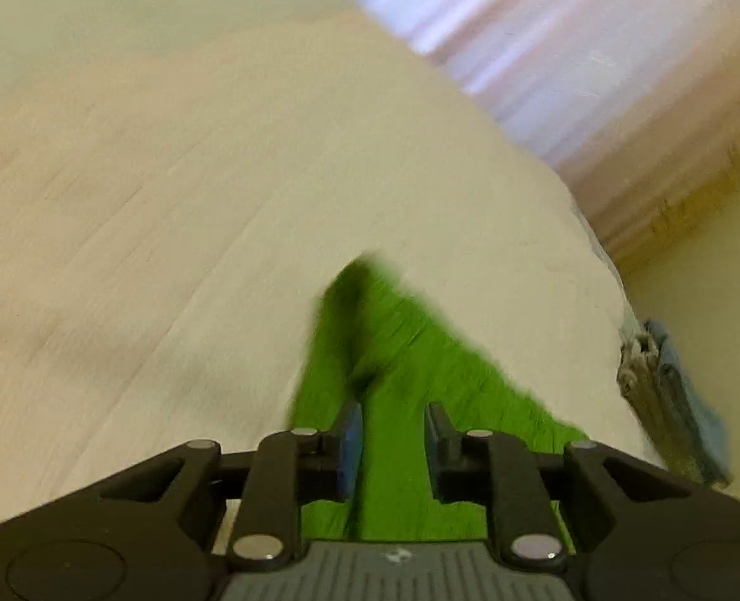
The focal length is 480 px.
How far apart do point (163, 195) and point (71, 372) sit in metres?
0.141

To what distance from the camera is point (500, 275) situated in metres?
0.630

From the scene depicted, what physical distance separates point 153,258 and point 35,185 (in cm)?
8.4

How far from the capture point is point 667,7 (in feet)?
4.704

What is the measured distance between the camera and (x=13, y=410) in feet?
0.504

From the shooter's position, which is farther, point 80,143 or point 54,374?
point 80,143

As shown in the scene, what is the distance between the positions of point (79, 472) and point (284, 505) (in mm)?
141

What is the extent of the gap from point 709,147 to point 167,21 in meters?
2.288

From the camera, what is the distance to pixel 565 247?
1003 millimetres

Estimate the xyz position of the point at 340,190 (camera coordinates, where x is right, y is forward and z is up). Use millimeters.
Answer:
(-29, 451, 105)

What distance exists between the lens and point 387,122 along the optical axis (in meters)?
0.669

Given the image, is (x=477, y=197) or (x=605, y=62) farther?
(x=605, y=62)

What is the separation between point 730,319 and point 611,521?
221.4 cm

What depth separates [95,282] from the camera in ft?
0.711

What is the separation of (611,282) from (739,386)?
3.487 feet

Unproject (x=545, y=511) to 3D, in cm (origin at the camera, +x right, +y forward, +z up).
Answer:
(2.8, 7.0, -3.5)

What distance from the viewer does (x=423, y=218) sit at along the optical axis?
1.818 ft

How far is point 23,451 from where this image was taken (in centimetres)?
14.8

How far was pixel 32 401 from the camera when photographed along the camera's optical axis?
6.39 inches

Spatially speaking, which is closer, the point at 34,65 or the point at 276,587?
the point at 276,587

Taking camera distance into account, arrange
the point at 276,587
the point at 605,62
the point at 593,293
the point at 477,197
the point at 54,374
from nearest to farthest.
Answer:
the point at 276,587, the point at 54,374, the point at 477,197, the point at 593,293, the point at 605,62

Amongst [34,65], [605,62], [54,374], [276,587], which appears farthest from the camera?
[605,62]

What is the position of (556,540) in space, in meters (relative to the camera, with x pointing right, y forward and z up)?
(0.027, 0.061, -0.036)
